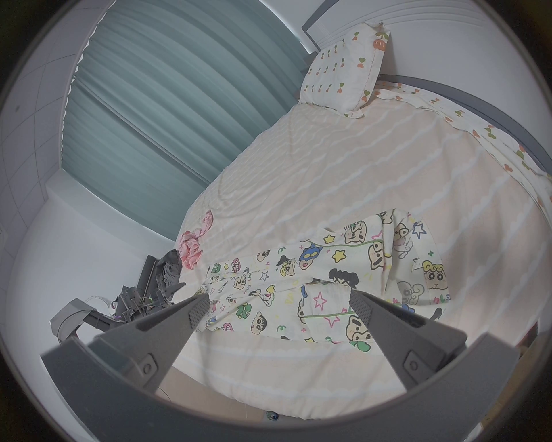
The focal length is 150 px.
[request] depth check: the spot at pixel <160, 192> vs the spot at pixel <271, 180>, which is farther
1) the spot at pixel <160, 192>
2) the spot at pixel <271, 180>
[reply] 1) the spot at pixel <160, 192>
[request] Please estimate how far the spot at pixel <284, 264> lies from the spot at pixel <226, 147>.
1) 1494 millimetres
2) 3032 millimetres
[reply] 1) 1494 millimetres
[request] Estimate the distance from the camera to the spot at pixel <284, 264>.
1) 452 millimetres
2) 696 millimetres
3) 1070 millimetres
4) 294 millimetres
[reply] 4) 294 millimetres
